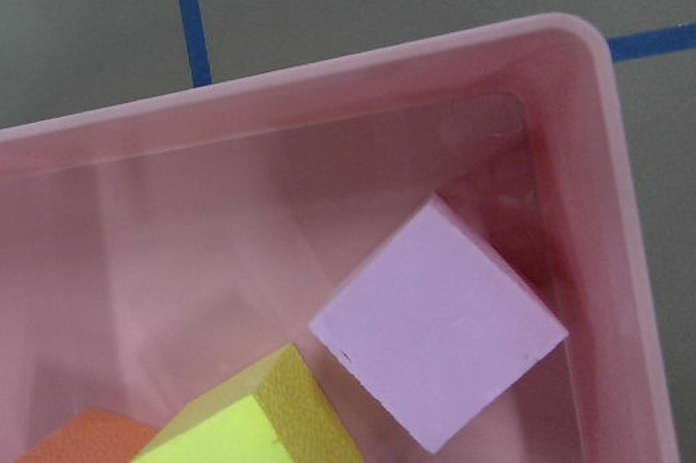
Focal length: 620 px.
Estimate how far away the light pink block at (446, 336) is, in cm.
20.4
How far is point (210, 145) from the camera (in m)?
0.309
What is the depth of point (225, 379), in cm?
30.6
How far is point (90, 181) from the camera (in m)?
0.328
